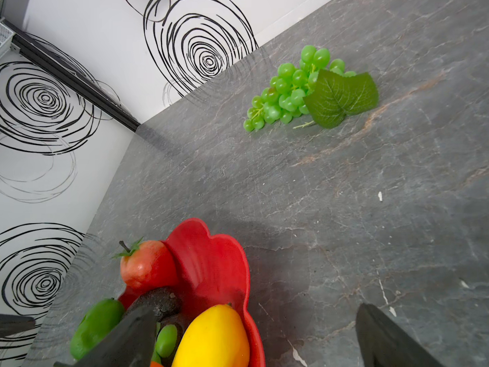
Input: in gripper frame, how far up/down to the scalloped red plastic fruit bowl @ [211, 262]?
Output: Down: 11.2 centimetres
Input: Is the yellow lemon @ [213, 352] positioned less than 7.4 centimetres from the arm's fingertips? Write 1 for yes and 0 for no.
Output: 0
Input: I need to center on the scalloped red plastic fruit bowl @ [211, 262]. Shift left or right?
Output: Left
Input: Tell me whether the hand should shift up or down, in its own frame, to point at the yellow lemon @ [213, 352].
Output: Down
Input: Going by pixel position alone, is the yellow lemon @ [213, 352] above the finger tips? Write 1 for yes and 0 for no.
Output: 0
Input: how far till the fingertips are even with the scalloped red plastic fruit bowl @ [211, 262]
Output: 14.5 centimetres
